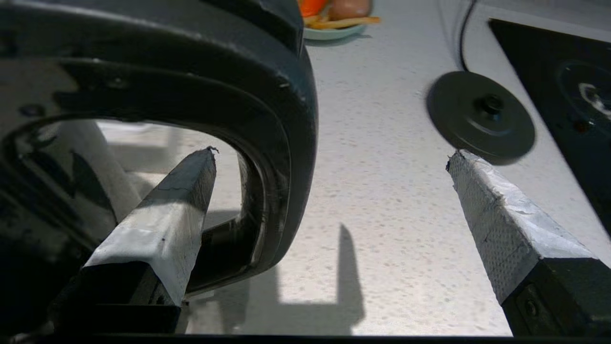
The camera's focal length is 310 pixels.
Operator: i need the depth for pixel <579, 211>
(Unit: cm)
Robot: It's about 35.4 cm away.
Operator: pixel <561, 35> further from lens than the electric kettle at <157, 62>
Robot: yes
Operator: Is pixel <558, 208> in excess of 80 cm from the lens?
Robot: no
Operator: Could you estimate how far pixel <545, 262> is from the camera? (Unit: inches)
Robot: It's roughly 2.8 in from the lens.
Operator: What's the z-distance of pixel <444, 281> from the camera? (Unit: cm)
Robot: 27.7 cm from the camera.
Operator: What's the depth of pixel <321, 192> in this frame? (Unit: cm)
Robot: 29.7 cm from the camera.
